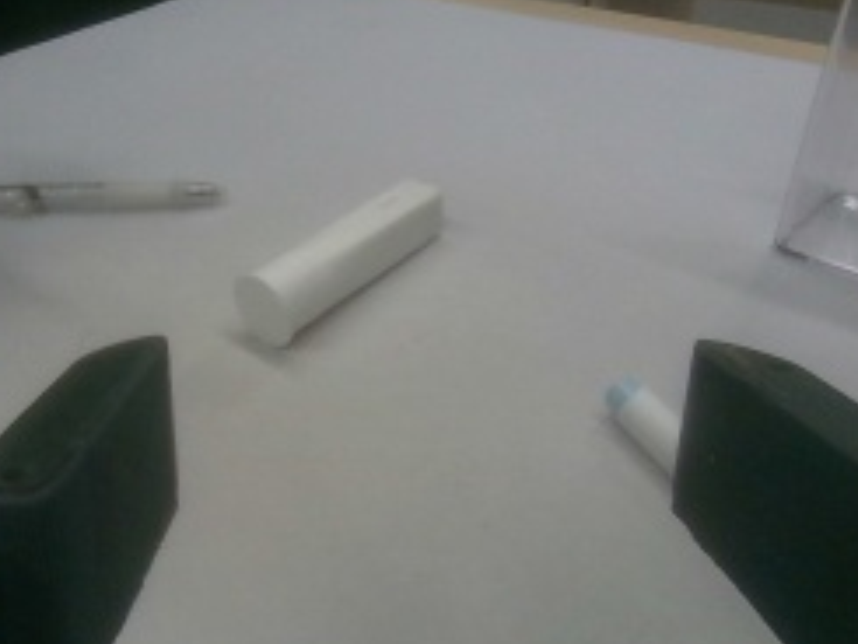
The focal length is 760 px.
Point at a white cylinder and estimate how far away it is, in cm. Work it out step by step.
Position in the image: (365, 243)
Edges: (323, 228), (359, 288)
Size in the image = sqrt((359 - 323)^2 + (288 - 228)^2) = 70 px
True size: about 2.4 cm
Distance = focal length * true size / size in the image = 760 * 2.4 / 70 = 26.1 cm
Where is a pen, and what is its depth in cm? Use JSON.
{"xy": [92, 197], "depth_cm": 34.2}
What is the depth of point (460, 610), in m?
0.176
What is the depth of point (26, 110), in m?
0.444
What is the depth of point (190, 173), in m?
0.365
